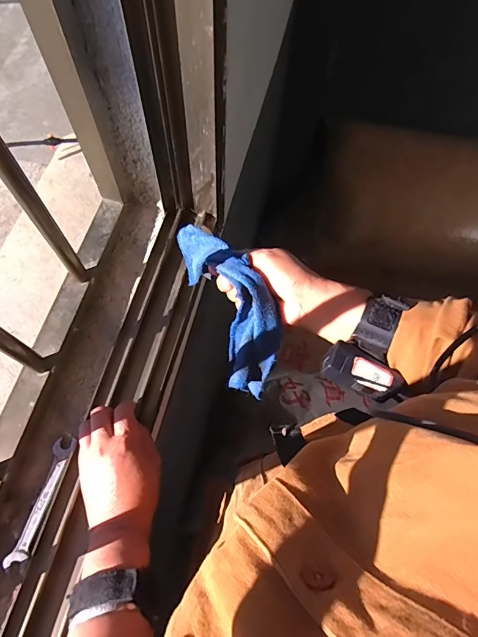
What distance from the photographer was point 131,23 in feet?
1.04

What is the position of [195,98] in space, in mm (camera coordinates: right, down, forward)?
(-42, -216, 379)

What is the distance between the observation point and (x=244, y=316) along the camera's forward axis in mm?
370

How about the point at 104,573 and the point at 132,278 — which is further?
the point at 132,278

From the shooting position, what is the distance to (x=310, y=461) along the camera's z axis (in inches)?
9.31

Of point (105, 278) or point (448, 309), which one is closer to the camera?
point (448, 309)

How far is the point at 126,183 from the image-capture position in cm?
53.3

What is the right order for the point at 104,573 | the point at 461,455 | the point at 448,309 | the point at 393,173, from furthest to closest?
the point at 393,173 → the point at 448,309 → the point at 104,573 → the point at 461,455

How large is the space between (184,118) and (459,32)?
153.7 cm

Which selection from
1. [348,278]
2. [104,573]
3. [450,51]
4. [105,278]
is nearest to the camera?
[104,573]

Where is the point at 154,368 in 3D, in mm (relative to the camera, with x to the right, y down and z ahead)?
(-100, 60, 458)

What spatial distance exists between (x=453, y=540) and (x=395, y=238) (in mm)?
1163

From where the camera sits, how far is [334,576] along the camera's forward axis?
0.17 m

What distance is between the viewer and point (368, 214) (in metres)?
1.20

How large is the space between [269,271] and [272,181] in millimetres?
998

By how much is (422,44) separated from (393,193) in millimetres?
776

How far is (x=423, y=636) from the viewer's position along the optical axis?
130mm

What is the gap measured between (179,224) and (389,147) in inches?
36.17

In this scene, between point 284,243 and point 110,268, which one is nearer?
point 110,268

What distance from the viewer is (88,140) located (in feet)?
1.47

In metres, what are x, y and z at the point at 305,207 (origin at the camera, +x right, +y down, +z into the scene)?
(0.226, -0.374, 1.303)

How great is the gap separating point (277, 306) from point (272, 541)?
0.23 meters

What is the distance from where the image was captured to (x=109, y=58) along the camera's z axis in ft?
1.25
